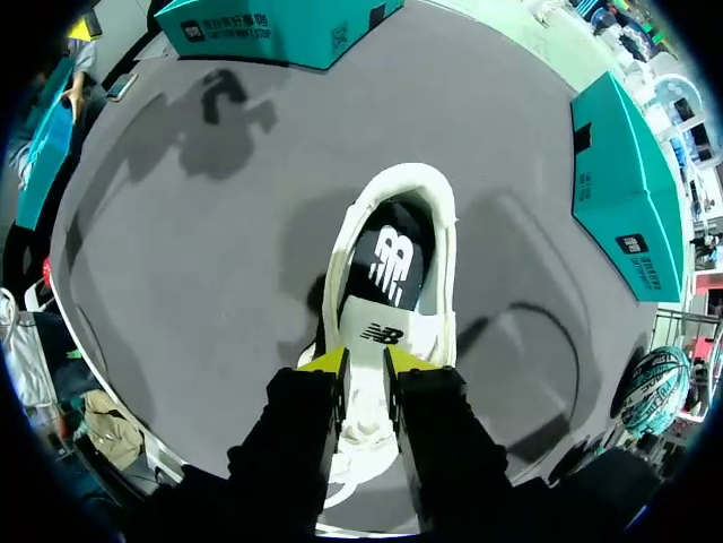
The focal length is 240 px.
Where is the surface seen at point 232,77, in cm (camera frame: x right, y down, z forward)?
(-20.0, -27.2, 23.5)

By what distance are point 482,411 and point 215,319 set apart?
329 millimetres

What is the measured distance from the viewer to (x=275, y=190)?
0.748 feet

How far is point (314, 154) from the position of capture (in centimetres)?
23.3

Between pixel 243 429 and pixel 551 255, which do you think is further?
pixel 551 255

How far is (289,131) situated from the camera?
233 mm

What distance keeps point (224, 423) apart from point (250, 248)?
22.2 cm

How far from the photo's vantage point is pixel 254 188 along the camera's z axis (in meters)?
0.227

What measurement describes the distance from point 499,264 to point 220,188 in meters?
0.323

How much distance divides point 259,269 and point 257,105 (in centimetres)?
20.7

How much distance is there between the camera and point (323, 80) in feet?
0.789

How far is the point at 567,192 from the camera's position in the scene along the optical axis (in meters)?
0.253

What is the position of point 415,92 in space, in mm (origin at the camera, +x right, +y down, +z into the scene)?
(62, -214, 246)

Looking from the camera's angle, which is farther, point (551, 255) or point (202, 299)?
point (551, 255)

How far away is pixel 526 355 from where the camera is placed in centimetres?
23.5

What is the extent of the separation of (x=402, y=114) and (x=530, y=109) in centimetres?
23.3

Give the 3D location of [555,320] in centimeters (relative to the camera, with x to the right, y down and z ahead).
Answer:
(25.2, 8.0, 24.0)

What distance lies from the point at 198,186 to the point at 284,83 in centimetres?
17.1

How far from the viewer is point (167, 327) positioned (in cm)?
20.9

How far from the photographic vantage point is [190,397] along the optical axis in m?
0.204

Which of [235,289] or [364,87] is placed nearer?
[235,289]
